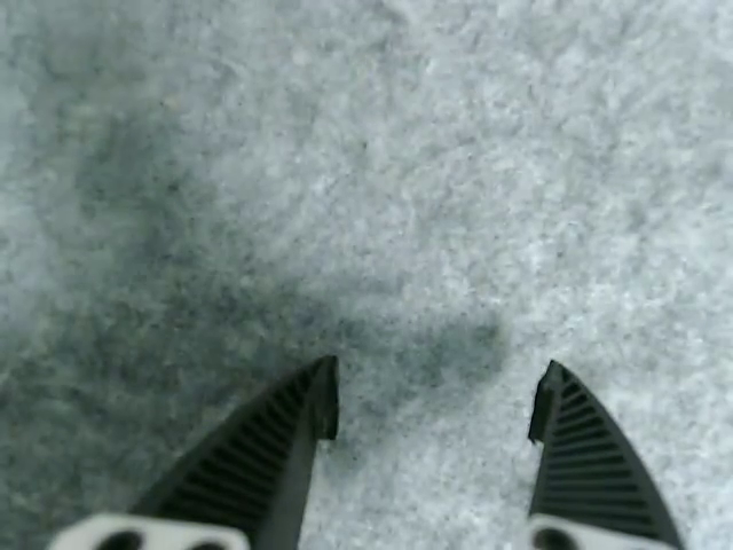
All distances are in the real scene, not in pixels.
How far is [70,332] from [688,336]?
0.161m

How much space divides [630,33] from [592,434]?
0.384ft

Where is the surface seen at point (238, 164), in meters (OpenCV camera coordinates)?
(-0.038, -0.030, 0.140)

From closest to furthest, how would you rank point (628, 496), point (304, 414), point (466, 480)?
point (628, 496)
point (304, 414)
point (466, 480)

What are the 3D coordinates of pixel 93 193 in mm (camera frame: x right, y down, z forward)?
(-76, -22, 137)

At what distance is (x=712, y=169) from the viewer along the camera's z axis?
14.4 centimetres

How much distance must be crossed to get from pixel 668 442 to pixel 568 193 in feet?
0.229

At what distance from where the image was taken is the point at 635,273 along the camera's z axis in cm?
13.9

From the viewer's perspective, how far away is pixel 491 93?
0.475 ft

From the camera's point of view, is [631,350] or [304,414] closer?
[304,414]

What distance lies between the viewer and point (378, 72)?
0.144 m

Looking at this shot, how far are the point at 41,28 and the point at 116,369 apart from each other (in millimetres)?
98

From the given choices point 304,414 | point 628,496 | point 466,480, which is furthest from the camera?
point 466,480

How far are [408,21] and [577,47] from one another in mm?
49

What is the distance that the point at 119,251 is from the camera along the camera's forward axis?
13.6 centimetres

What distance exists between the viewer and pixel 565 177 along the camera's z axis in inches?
5.59

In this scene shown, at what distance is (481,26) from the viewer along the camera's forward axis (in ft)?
0.484

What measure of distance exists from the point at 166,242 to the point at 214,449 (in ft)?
0.215

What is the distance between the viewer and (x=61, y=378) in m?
0.131

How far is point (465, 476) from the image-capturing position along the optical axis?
0.131 m

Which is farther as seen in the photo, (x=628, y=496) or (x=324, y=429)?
(x=324, y=429)

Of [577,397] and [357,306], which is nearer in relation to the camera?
[577,397]

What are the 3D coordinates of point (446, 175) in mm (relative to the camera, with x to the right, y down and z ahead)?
(18, -27, 141)
